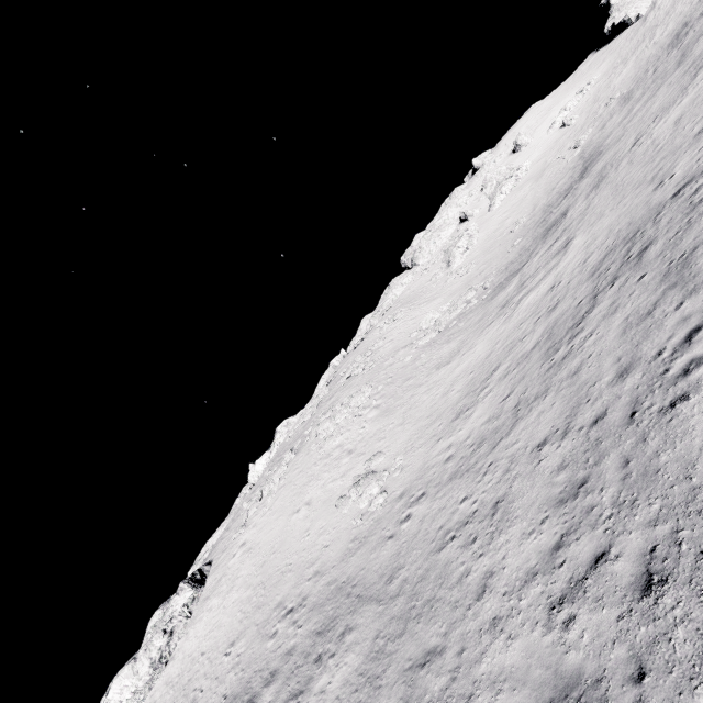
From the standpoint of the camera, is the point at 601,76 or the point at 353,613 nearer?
the point at 353,613

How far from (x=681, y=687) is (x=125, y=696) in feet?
107

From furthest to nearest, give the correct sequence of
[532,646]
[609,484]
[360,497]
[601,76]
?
[601,76] > [360,497] > [609,484] > [532,646]

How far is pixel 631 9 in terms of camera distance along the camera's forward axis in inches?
2322

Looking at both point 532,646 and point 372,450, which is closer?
point 532,646

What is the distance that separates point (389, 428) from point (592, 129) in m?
51.7

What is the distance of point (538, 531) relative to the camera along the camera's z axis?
8.91m

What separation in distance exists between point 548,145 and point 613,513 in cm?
6922

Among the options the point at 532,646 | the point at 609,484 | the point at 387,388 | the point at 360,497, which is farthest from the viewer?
the point at 387,388

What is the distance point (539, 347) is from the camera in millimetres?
16375

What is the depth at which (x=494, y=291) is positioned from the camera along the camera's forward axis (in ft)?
101

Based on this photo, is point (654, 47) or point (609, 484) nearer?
point (609, 484)

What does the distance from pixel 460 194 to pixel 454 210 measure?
4613 mm

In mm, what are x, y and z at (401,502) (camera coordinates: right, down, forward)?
(2399, 7251, 16875)

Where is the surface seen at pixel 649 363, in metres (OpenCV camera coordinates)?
(8.15, 0.32, 9.61)

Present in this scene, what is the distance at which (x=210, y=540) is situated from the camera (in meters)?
41.2

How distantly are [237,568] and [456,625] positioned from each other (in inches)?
929

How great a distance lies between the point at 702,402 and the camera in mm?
7418

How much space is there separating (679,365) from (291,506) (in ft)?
84.0

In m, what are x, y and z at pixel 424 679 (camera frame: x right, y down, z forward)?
(1.78, 8.01, 8.59)

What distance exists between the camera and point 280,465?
123 feet

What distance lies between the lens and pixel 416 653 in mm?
9430

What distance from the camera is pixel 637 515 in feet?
22.9
